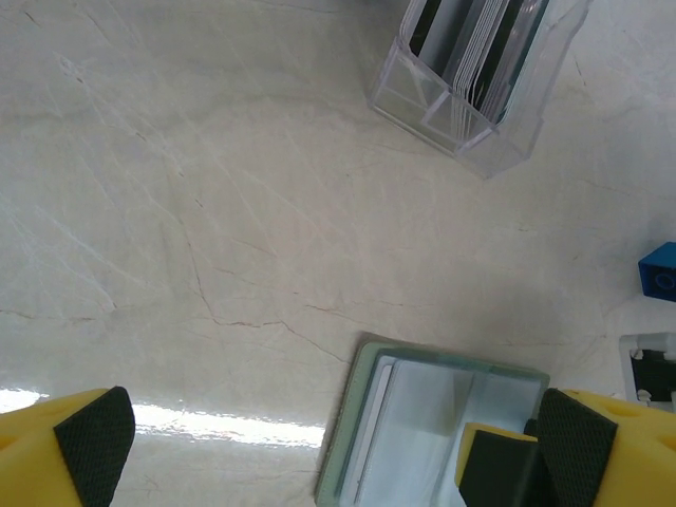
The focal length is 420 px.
At what distance from the camera does the spot at pixel (567, 212) appear? Answer in inches.
11.5
What is the distance between the camera and the spot at pixel (173, 404)? Answer in inches.
8.3
How far is the spot at pixel (567, 212) located from the spot at pixel (42, 308)? Answer in inches.
12.6
Please report the distance between the lens and the spot at pixel (189, 275). Answer in inches.
8.1
So how far away from us is the spot at pixel (42, 308) in this picture? Answer in inches.
7.3
So how far away from us is the spot at pixel (548, 482) in this picture? Answer in inches.
7.7
Find the depth of the spot at pixel (278, 430). Answer in inches.
9.2
The spot at pixel (192, 448) is how far from the camera? Answer in inches.
8.5
